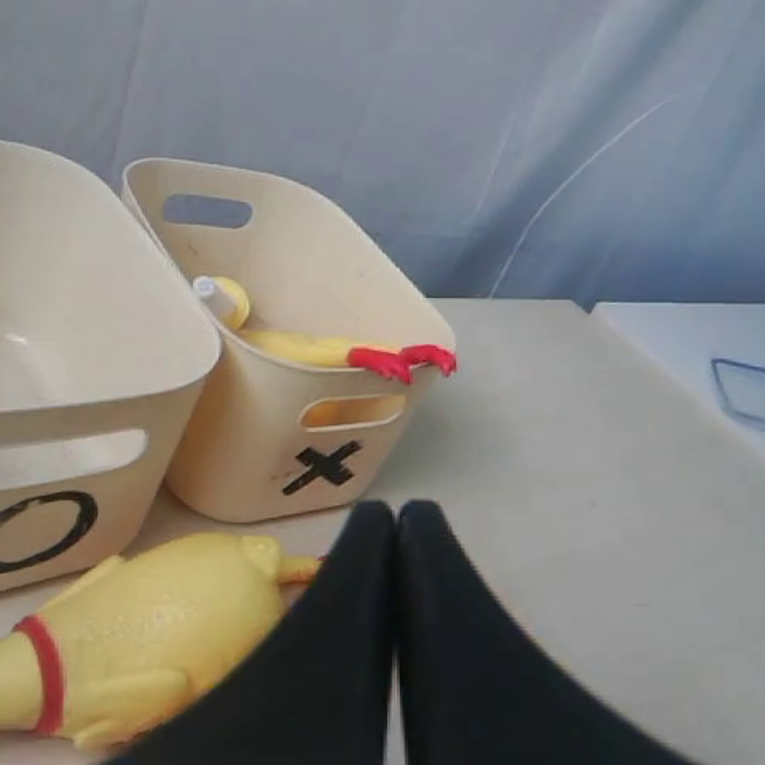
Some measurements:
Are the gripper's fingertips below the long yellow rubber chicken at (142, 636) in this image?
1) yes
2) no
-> 2)
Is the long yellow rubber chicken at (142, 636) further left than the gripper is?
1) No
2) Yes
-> 2)
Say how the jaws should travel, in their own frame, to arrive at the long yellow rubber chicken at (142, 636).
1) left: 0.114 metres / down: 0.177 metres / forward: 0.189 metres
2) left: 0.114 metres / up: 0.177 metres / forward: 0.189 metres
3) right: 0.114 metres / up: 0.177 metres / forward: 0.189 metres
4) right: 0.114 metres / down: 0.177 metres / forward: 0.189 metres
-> 1)
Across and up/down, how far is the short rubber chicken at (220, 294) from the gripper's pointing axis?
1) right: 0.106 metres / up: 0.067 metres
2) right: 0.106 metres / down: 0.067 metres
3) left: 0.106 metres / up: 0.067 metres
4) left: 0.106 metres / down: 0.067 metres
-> 4)
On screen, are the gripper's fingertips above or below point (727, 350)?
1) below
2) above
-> 1)
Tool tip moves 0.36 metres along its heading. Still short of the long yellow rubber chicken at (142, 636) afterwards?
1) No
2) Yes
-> 1)
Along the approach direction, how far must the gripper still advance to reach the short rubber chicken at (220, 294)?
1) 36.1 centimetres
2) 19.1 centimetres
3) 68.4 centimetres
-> 1)
